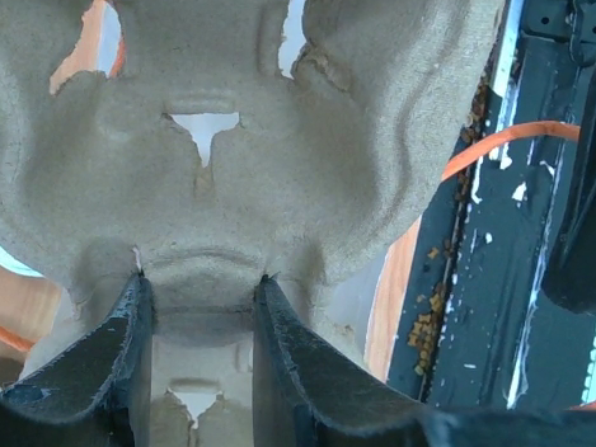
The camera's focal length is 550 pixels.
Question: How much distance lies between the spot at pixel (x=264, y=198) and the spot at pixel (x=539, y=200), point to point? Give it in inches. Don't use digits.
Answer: fifteen inches

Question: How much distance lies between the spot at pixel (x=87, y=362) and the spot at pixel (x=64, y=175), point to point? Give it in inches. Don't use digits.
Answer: two inches

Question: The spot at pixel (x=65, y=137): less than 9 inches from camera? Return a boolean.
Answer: true

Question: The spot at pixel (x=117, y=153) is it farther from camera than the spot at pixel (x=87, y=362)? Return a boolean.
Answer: true

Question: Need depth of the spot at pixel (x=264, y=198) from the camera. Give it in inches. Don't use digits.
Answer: five inches

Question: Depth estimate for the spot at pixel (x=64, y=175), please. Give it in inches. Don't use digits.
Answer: five inches

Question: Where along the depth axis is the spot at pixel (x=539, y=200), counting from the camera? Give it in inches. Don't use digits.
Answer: nineteen inches

